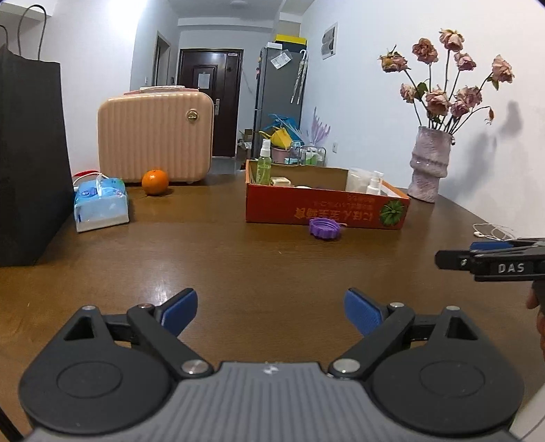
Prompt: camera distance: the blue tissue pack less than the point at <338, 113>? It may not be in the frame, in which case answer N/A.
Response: yes

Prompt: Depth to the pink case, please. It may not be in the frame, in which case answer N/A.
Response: That's 21.9 inches.

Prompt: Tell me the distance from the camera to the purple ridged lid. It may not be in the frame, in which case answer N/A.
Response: The camera is 16.7 inches from the purple ridged lid.

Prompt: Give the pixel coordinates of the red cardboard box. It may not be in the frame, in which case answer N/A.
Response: <324, 211>

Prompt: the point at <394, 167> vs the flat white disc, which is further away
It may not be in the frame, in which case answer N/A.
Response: N/A

